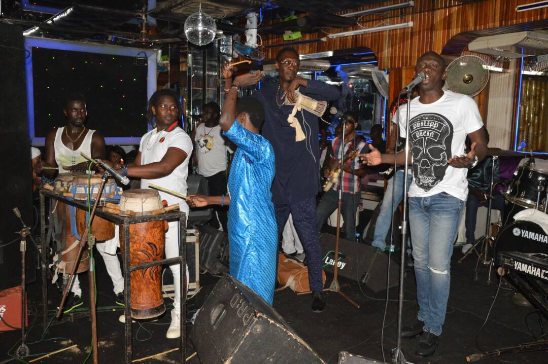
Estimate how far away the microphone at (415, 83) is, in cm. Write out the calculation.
Edge pixels: (406, 90), (425, 74)
Actual size across the view ≈ 16.3 cm
Size in the image = √((425 − 406)² + (90 − 74)²) = 25 px
Focal length ≈ 470 px
Distance = focal length × actual size / size in the image = 470 × 16.3 / 25 = 306.4 cm
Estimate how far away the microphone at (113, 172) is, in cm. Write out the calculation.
Edge pixels: (94, 159), (128, 184)
Actual size across the view ≈ 27.1 cm
Size in the image = √((128 − 94)² + (184 − 159)²) = 42 px
Distance = focal length × actual size / size in the image = 470 × 27.1 / 42 = 303.3 cm
